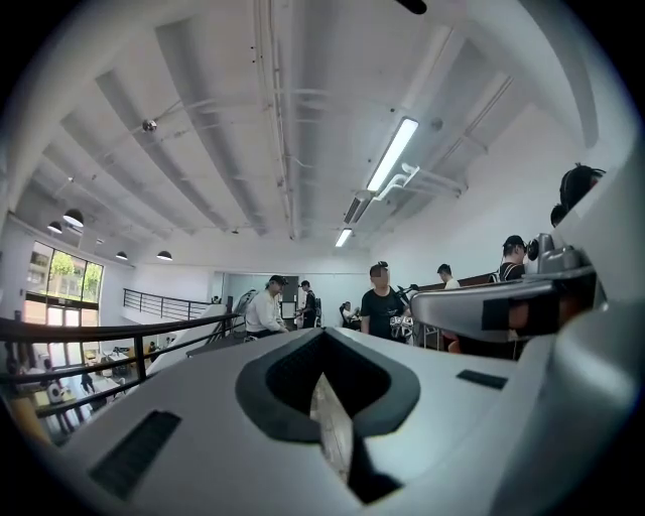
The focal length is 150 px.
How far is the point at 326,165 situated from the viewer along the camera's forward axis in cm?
241.2

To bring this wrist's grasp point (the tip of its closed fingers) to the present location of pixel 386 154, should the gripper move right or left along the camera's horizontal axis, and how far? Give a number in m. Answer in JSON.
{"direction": "right", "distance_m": 0.773}

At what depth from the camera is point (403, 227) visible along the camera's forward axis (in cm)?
363.3

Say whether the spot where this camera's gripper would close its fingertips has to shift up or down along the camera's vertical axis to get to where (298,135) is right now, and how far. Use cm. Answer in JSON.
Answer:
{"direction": "up", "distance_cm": 177.7}

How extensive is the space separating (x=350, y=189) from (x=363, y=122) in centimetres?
145.3

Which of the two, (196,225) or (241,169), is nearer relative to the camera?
(241,169)

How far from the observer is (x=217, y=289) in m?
4.653

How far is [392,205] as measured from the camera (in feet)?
8.242

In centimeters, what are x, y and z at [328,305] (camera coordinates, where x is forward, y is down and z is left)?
(487.2, 170.8, -20.5)

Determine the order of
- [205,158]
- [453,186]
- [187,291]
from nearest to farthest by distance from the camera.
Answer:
[453,186] → [205,158] → [187,291]

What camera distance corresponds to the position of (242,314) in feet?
5.664

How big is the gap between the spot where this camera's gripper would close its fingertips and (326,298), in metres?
5.035

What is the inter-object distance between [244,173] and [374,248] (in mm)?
4514

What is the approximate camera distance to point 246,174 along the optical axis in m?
2.650

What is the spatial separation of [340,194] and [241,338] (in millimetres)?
3129

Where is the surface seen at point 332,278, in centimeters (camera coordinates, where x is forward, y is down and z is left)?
(512.5, 82.8, -34.9)

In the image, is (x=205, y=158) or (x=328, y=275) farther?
(x=328, y=275)

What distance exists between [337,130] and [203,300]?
19.489 ft

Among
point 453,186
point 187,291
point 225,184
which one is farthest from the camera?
point 187,291

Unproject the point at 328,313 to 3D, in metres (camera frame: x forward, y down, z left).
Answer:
(4.799, 1.965, -0.204)

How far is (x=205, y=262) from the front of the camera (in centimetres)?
453.0

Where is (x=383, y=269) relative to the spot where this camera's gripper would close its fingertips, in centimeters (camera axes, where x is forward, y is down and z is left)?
(131.7, 9.5, -59.8)

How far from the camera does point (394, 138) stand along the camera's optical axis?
52.44 inches

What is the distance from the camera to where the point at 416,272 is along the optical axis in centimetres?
309.6

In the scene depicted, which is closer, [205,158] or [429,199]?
[205,158]

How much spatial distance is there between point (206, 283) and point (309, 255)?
3770 millimetres

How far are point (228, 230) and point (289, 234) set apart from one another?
2212 mm
